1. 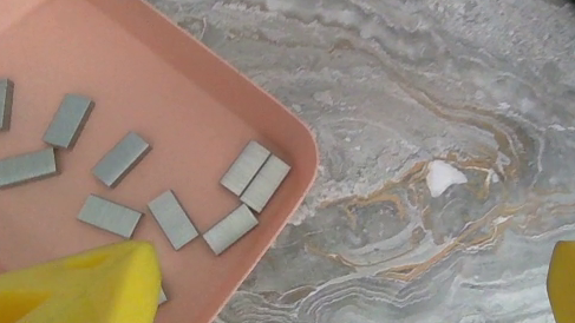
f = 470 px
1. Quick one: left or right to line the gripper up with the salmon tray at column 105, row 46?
left
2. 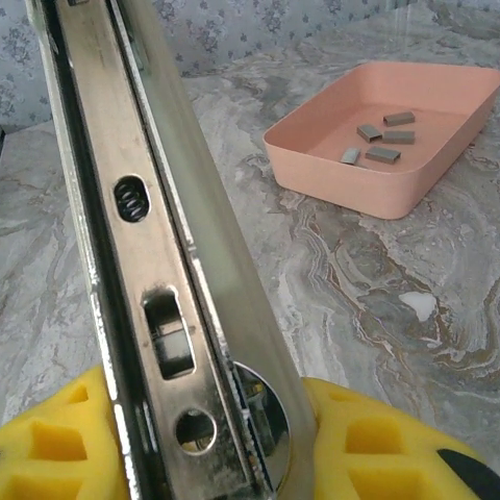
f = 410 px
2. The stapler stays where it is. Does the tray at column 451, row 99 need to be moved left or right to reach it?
left
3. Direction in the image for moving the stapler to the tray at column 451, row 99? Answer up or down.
up
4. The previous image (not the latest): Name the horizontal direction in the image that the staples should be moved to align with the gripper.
right
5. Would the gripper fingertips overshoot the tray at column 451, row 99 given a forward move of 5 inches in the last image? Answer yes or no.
No
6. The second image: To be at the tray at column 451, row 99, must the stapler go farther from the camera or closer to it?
farther
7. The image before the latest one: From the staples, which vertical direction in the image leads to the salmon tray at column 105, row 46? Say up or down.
up
